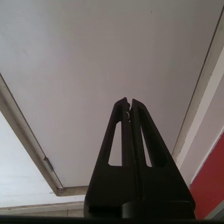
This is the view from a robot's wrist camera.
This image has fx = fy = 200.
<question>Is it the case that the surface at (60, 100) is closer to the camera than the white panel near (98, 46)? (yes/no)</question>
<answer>No.</answer>
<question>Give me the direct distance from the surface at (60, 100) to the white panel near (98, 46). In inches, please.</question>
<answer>7.7 inches.</answer>
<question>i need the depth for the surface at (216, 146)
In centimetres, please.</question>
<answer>71.6 centimetres.</answer>
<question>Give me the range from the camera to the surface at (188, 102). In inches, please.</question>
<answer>24.3 inches.</answer>
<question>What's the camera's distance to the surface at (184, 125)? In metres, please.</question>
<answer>0.705 metres.</answer>
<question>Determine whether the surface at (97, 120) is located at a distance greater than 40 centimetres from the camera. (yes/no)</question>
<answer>Yes.</answer>
